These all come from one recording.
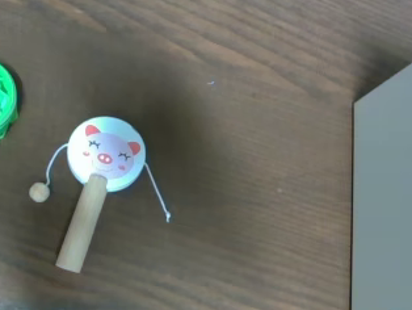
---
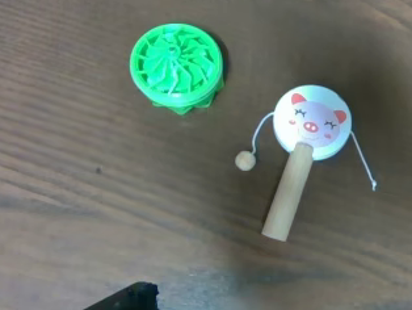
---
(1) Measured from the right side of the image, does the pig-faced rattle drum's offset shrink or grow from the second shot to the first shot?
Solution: Grow
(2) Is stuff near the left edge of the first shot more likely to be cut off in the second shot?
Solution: No
